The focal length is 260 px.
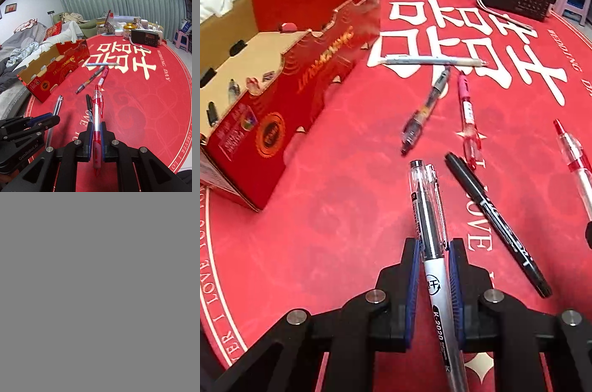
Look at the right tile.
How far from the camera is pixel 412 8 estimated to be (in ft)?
1.25

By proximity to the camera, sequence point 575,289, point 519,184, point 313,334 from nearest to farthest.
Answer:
point 313,334 → point 575,289 → point 519,184

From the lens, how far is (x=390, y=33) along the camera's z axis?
0.33m

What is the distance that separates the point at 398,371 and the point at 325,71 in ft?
0.84

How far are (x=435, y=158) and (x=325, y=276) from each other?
0.427 ft

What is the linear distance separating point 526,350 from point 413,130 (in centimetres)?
19.6

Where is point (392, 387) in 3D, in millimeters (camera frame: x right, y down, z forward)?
(-7, 125, 134)

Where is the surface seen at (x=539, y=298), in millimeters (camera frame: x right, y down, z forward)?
(103, 78, 158)

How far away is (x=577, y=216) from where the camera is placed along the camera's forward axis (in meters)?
0.19

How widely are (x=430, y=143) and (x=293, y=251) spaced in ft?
0.48

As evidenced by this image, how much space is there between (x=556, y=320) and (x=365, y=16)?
32.4 centimetres

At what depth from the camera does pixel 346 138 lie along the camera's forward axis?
22.7 centimetres

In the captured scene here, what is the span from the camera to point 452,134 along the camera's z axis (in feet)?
0.75

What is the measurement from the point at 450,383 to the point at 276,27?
0.50m

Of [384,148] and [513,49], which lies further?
[513,49]

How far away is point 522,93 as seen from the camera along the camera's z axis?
0.27 metres

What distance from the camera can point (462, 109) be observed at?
23.6 centimetres

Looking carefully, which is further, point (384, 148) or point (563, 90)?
point (563, 90)

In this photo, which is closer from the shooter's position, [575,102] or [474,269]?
[474,269]

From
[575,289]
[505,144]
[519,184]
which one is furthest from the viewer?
[505,144]

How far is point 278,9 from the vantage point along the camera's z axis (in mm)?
304

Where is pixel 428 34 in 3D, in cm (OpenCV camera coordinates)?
(4.1, -23.9, 32.6)

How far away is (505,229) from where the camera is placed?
0.18 m
